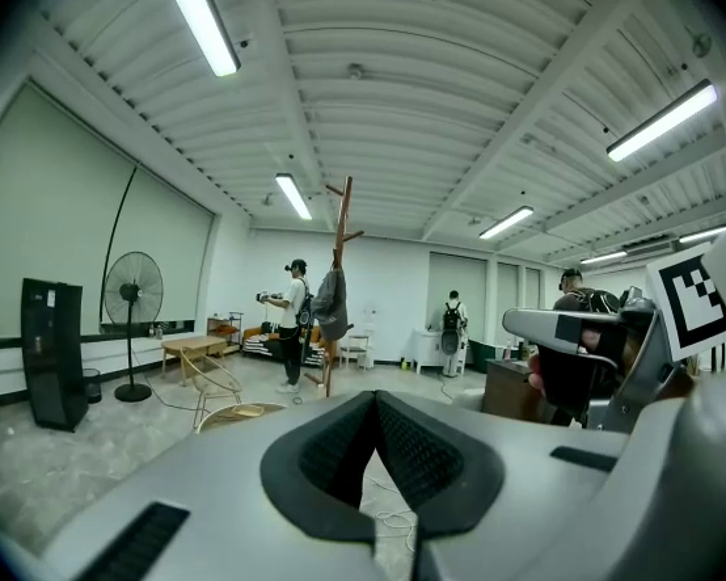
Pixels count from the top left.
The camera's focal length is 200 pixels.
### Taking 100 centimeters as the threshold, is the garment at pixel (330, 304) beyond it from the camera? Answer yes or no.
No.

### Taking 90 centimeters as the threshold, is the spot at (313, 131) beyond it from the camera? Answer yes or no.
Yes.

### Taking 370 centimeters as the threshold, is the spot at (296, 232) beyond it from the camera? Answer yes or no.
Yes.

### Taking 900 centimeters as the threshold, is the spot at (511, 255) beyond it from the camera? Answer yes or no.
No.

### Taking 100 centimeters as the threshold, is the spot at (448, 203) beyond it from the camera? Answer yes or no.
Yes.

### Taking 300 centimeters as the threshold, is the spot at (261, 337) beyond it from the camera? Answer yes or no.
Yes.

